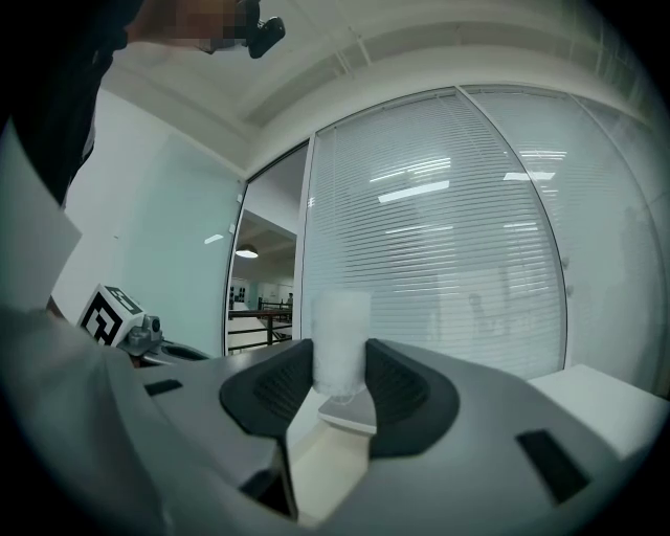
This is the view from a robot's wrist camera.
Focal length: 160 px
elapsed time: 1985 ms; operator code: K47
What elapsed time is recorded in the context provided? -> The recorded elapsed time is 1985 ms.
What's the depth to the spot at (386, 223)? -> 23.9in
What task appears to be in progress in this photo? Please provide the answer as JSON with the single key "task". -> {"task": "gripping a whitish, translucent-looking cylindrical object"}
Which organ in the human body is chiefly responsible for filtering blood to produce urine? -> The kidney
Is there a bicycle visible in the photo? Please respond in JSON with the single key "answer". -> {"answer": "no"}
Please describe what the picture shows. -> A wide-angle view shows a grey gripper with black ridged fingers holding a whitish cylindrical object in a room with glass partitions, horizontal blinds and an open doorway.
